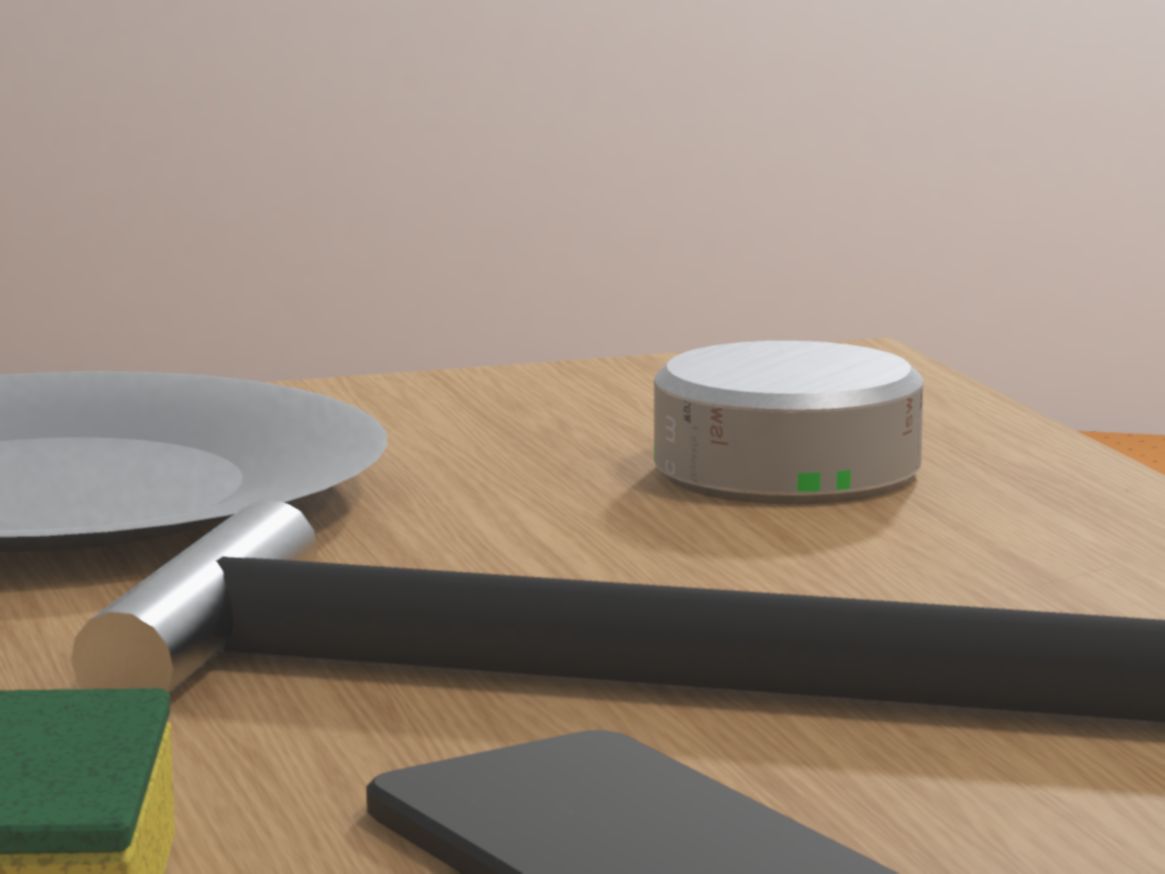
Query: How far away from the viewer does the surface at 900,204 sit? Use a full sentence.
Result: The surface at 900,204 is at a depth of 401.3 cm.
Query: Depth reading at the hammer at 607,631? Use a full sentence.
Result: The hammer at 607,631 has a depth from the camera of 81.4 cm.
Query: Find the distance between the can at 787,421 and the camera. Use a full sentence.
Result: From where the picture was taken, the can at 787,421 is about 98.8 cm away.
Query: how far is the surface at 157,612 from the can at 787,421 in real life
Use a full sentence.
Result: The Euclidean distance from the can at 787,421 to the surface at 157,612 measures 25.3 cm.
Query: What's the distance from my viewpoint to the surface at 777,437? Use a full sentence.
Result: The scene depth at the surface at 777,437 is 98.9 cm.
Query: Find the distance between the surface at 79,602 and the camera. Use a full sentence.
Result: From where the picture was taken, the surface at 79,602 is about 89.9 cm away.
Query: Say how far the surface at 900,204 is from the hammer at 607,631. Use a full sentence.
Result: The hammer at 607,631 lies at a distance from the surface at 900,204 of about 324.0 cm.
